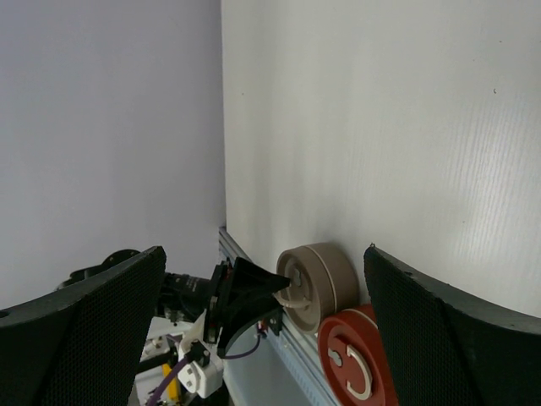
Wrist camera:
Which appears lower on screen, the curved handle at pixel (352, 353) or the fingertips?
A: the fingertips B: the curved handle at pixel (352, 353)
B
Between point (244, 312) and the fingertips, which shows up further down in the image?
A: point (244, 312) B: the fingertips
A
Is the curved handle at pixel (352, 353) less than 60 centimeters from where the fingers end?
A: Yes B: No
A
